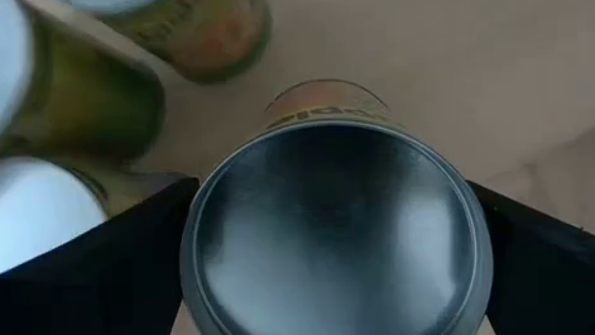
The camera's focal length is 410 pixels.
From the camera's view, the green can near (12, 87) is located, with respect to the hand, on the left.
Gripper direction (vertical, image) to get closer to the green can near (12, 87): up.
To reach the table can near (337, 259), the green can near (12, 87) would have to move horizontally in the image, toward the right.
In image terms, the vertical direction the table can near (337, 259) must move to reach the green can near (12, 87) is up.
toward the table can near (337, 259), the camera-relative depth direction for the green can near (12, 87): closer
